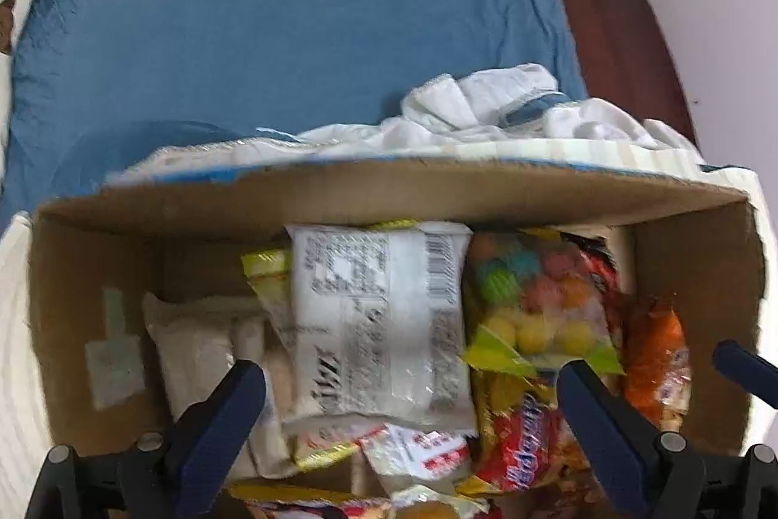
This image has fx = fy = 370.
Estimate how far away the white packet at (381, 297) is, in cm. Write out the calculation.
Physical span ≈ 7.3 cm
Edge pixels: (380, 417), (382, 231)
Apparent span = √((382 - 380)² + (417 - 231)²) = 186 px
Distance from the camera = focal length × physical span / apparent span = 370 × 7.3 / 186 = 14.5 cm
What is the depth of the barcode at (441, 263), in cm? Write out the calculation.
Physical span ≈ 2.7 cm
Edge pixels: (440, 235), (443, 300)
Apparent span = √((443 - 440)² + (300 - 235)²) = 65 px
Distance from the camera = focal length × physical span / apparent span = 370 × 2.7 / 65 = 15.4 cm
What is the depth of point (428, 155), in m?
0.094
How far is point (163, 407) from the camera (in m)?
0.157
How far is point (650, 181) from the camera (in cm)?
11.2
